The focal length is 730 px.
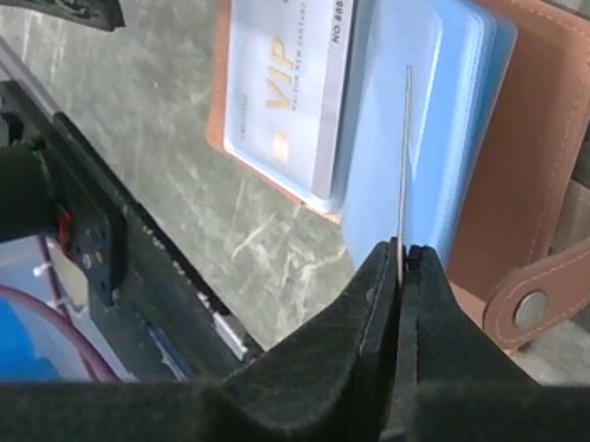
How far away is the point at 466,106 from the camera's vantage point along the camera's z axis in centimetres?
16.6

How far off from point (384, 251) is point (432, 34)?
6.2cm

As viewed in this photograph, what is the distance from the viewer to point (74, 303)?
0.585 meters

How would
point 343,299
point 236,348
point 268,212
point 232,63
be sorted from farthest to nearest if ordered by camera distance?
1. point 236,348
2. point 268,212
3. point 232,63
4. point 343,299

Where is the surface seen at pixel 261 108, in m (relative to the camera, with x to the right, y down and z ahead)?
(-0.011, -0.041, 0.272)

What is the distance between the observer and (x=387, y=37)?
20.4cm

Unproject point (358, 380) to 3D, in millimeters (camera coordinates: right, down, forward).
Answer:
(7, 17, 81)

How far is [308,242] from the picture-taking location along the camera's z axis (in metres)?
0.300

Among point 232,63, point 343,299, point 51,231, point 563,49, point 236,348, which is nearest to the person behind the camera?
point 343,299

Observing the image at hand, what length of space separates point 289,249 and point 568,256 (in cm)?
17.0

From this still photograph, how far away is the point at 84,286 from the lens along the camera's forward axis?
0.559 metres

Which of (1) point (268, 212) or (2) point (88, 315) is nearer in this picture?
(1) point (268, 212)

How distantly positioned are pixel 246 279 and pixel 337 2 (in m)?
0.163

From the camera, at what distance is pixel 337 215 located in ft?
0.863

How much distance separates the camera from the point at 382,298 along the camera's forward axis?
11.0cm

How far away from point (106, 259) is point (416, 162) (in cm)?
33.1

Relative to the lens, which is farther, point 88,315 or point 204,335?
point 88,315

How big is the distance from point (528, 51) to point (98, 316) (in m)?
0.423

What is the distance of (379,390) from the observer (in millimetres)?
80

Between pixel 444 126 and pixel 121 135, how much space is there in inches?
11.84

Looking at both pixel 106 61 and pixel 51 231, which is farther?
pixel 51 231

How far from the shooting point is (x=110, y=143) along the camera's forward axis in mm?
457

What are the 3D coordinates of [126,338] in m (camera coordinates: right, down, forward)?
(-0.104, 0.074, 0.499)
